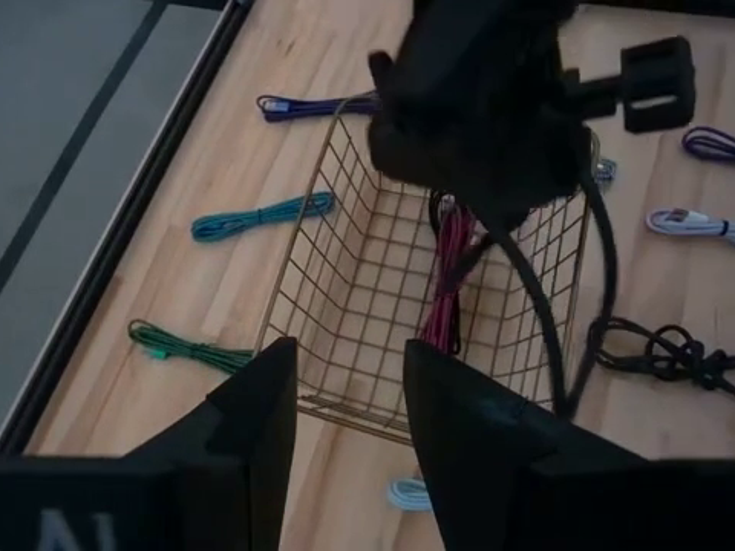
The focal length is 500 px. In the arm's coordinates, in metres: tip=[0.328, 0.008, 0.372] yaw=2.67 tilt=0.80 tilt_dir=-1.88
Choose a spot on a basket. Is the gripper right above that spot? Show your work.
Basket: pixel (340, 308)
Going straight down, the gripper lands at: (394, 474)
Error right in the image: about -0.043 m
Error up in the image: about 0.161 m
Image right, in the arm's axes = (cos(yaw), sin(yaw)) = (cos(2.67), sin(2.67)) = (-0.891, 0.454)
Image up, in the arm's axes = (-sin(yaw), cos(yaw)) = (-0.454, -0.891)
Move = error right * image right + error up * image up = -0.043 * (-0.891, 0.454) + 0.161 * (-0.454, -0.891) = (-0.035, -0.163) m
Goal = tip + move = (0.328, 0.008) + (-0.035, -0.163) = (0.293, -0.155) m
Distance to move = sqrt((-0.035)^2 + (-0.163)^2) = 0.167 m
Lined up (within 0.02 m)? 0.167 >= 0.02, so no
